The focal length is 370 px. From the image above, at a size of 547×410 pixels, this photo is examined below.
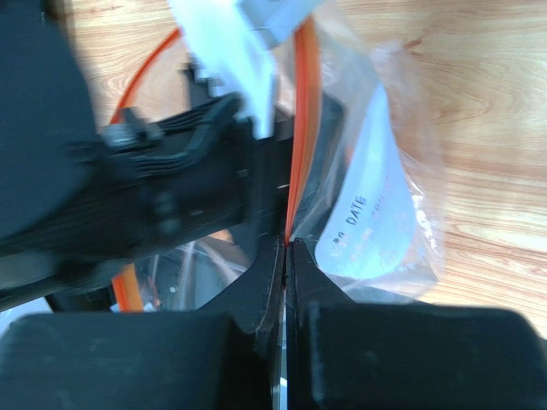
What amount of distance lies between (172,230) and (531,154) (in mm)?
235

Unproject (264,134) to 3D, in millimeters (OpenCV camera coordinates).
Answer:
(-3, -28, 145)

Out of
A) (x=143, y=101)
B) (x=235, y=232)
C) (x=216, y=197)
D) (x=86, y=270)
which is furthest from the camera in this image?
(x=143, y=101)

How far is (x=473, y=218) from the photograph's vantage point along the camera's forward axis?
0.27 m

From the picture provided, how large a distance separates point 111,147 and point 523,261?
27.9cm

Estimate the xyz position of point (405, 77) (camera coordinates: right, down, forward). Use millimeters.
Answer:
(98, -94, 268)

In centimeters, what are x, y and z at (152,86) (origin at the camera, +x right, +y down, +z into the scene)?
(-13.7, -13.4, 41.8)

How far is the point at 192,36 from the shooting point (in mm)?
153

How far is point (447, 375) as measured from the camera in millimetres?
30

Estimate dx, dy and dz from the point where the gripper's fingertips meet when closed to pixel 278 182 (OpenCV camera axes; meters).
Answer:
(-0.002, -0.026, 0.012)

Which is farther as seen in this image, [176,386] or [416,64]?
[416,64]

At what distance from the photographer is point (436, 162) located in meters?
0.27

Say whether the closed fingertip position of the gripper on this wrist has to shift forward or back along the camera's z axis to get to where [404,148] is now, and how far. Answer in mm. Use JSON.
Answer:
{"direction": "forward", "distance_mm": 134}

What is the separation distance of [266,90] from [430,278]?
23.6 cm

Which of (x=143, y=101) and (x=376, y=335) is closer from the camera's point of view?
(x=376, y=335)

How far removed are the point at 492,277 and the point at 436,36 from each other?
183 mm

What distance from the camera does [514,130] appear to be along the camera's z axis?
9.46 inches

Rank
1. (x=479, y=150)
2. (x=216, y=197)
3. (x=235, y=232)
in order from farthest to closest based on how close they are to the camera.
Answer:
(x=479, y=150) > (x=235, y=232) > (x=216, y=197)

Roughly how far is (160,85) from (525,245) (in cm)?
37.9

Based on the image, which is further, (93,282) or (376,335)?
(93,282)

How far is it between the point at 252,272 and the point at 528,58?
9.22 inches

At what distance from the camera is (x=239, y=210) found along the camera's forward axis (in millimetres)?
169

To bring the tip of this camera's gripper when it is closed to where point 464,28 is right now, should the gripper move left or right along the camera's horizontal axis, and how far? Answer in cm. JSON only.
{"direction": "right", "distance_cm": 12.4}

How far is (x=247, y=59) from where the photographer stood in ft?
0.45

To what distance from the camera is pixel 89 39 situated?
1.487 feet

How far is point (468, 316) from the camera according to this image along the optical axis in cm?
3.3

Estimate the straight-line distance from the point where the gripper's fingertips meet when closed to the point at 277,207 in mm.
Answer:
25
